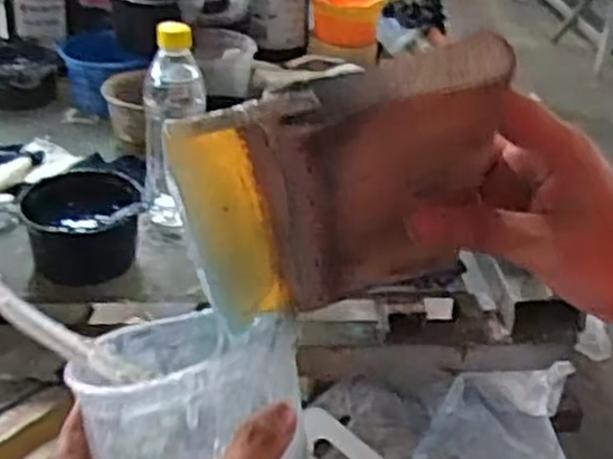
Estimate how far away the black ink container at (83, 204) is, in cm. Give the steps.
Edge pixels: (19, 201), (140, 201)
Real size ≈ 11.7 cm
Apparent size = 140 - 19 = 121 px
Focal length ≈ 840 px
Distance = focal length * real size / apparent size = 840 * 11.7 / 121 = 81.2 cm
